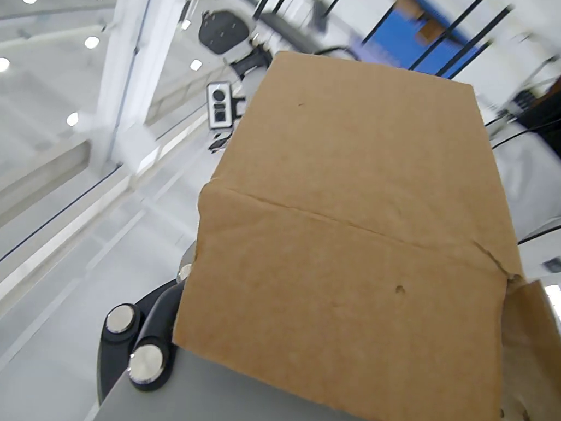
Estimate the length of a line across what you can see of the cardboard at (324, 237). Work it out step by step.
True span: about 8.2 cm
Edge pixels: (201, 214), (520, 275)
Span in pixels = sqrt((520 - 201)^2 + (275 - 214)^2) = 325 px
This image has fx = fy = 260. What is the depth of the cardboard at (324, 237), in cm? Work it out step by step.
Depth = focal length * true span / span in pixels = 260 * 8.2 / 325 = 6.6 cm
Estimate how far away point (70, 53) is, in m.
3.647
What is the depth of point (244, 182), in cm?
7.4
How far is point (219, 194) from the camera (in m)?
0.071
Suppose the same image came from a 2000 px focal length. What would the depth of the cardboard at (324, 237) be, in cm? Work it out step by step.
Depth = focal length * true span / span in pixels = 2000 * 8.2 / 325 = 50.5 cm
